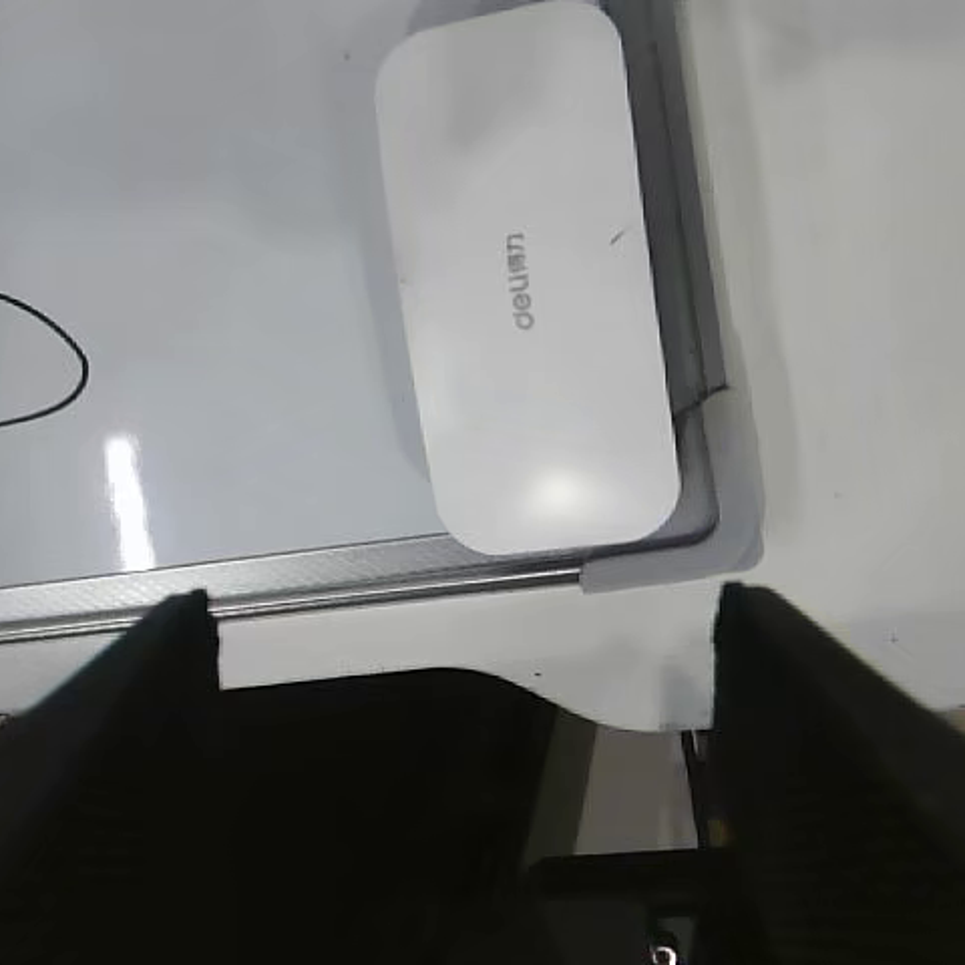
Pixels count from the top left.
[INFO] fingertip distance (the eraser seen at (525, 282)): 5.2 in
